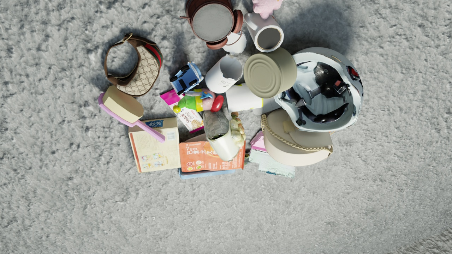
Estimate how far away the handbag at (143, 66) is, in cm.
85.2
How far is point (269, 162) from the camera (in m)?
1.194
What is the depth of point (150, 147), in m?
1.059
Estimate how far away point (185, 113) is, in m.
1.019
